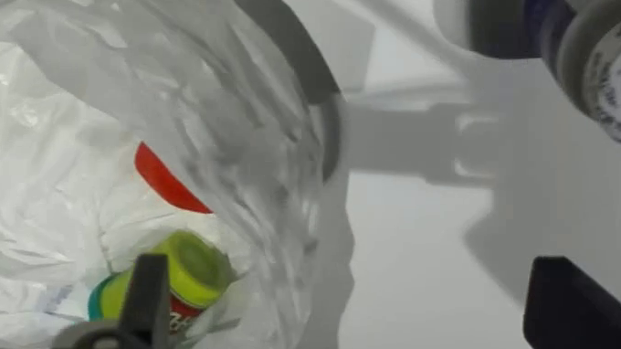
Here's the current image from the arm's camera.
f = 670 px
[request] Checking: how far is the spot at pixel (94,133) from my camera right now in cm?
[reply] 30.1 cm.
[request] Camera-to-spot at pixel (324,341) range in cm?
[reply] 37.3 cm.
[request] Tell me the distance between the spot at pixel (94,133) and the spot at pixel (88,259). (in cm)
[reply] 7.3 cm.
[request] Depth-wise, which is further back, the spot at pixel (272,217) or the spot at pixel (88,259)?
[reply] The spot at pixel (88,259).
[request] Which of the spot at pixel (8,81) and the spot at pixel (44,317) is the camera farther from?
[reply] The spot at pixel (44,317).
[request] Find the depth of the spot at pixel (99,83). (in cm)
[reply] 22.9 cm.
